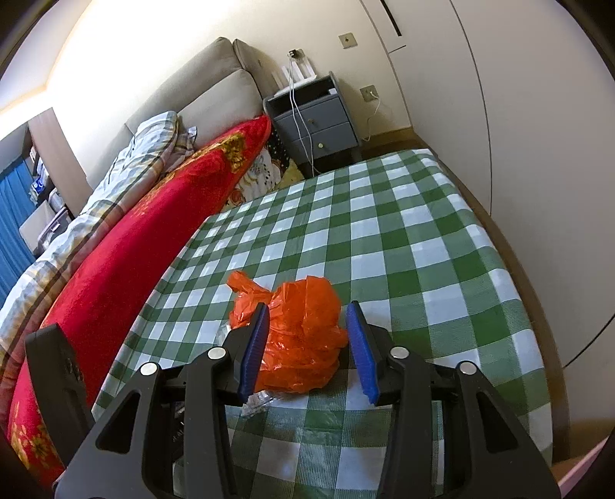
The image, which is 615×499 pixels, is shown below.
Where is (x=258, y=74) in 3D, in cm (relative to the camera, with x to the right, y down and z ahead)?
(-25.4, -93.3, 95.6)

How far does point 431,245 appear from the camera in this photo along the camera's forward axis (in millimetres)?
199

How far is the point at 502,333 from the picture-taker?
0.111m

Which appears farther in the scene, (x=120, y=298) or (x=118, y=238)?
(x=118, y=238)

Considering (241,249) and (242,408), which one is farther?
(241,249)

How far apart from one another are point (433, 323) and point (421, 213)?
13.3 cm

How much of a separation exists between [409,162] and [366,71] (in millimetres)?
1081

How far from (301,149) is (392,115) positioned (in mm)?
618

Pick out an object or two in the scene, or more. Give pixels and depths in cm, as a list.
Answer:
- red blanket (135, 246): 34.7 cm
- wrapper (258, 403): 15.5 cm
- orange bag (304, 338): 11.7 cm
- grey nightstand (319, 123): 91.9 cm

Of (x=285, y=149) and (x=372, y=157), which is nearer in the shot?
(x=285, y=149)

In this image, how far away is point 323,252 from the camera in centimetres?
26.0

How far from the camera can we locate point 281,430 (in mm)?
132

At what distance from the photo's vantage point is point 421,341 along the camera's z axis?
143mm

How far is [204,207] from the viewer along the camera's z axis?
1.711 ft

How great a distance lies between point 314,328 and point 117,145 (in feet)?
6.017

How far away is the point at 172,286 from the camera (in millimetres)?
359

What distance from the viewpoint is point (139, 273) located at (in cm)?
33.8

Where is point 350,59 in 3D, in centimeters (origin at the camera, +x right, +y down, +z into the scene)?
(23.4, -104.0, 94.1)
